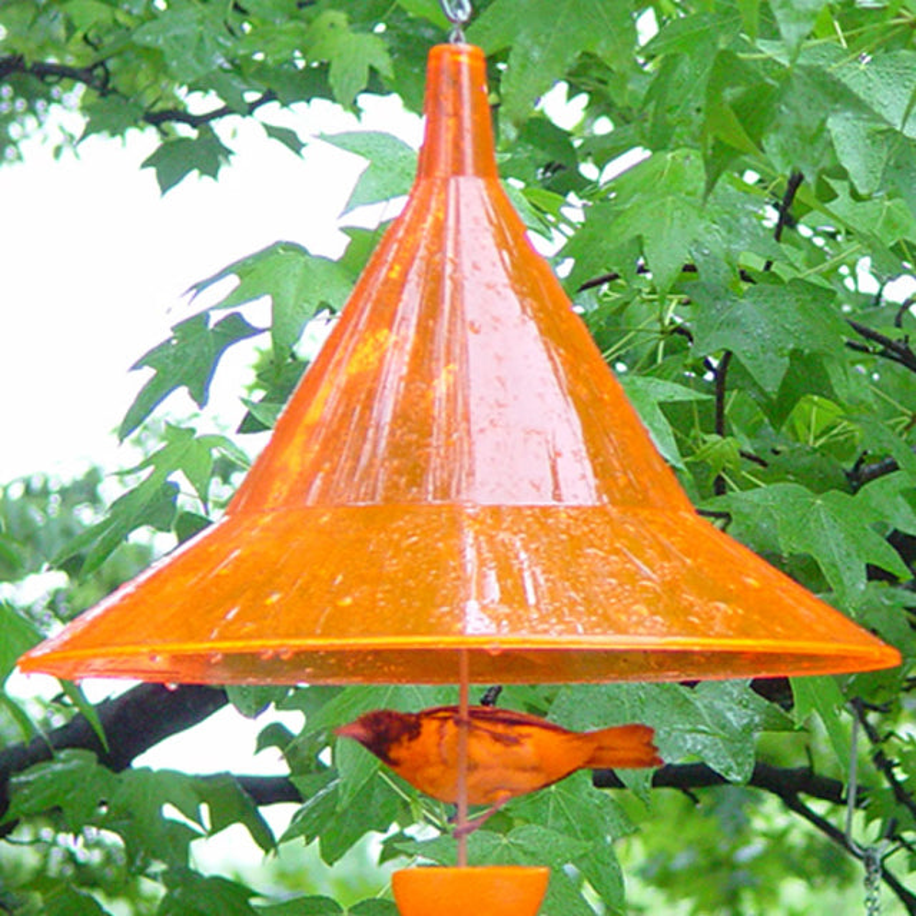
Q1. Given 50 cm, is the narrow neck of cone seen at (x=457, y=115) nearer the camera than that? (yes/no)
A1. No.

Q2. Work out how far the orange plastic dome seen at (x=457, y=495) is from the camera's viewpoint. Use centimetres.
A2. Approx. 102.1 cm.

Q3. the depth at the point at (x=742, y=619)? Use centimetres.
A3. Approx. 98.7 cm.

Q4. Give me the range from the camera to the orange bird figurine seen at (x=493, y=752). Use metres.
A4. Approx. 1.148 m.

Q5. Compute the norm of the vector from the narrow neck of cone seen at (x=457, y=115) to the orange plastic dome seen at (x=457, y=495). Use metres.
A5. Approx. 0.218 m.

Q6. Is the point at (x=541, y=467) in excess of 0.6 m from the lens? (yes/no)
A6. Yes.

